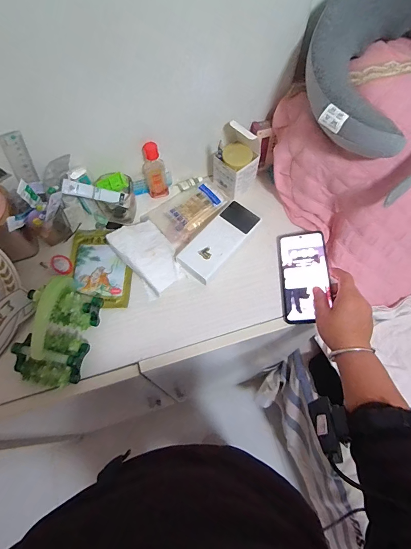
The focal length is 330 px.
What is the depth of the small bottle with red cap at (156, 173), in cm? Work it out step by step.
Endpoints: (146, 142), (161, 197)
Physical size: about 10.1 cm
Size in the image = sqrt((161 - 146)^2 + (197 - 142)^2) = 57 px
Depth = focal length * physical size / size in the image = 330 * 10.1 / 57 = 58.5 cm
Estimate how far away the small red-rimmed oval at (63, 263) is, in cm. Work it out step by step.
Endpoints: (50, 265), (72, 265)
Physical size: about 3.9 cm
Size in the image = 72 - 50 = 22 px
Depth = focal length * physical size / size in the image = 330 * 3.9 / 22 = 58.5 cm
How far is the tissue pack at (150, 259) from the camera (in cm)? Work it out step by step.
Endpoints: (124, 226), (170, 286)
Physical size: about 12.7 cm
Size in the image = sqrt((170 - 124)^2 + (286 - 226)^2) = 76 px
Depth = focal length * physical size / size in the image = 330 * 12.7 / 76 = 55.1 cm
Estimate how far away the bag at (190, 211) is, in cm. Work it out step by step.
Endpoints: (161, 233), (213, 183)
Physical size: about 13.2 cm
Size in the image = sqrt((213 - 161)^2 + (233 - 183)^2) = 72 px
Depth = focal length * physical size / size in the image = 330 * 13.2 / 72 = 60.5 cm
